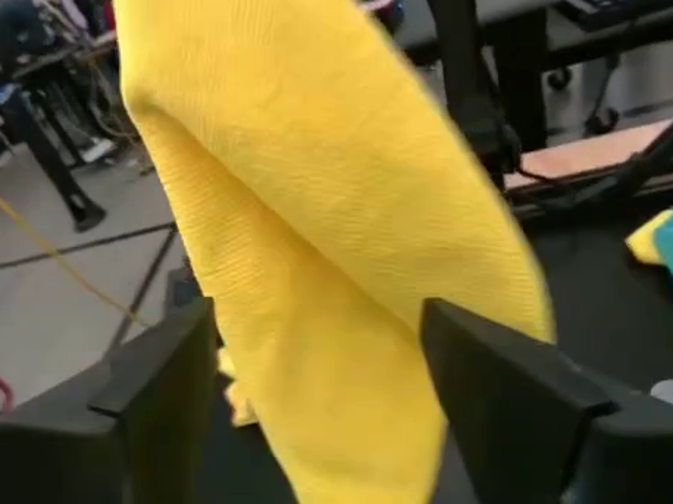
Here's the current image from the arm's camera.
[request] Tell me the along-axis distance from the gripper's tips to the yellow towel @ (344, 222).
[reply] 1.6 cm.
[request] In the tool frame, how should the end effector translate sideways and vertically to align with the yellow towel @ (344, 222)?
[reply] Right 0.6 cm, up 2.0 cm.
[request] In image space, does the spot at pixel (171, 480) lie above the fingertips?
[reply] No.
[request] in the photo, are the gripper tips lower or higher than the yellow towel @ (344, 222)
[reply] Lower.
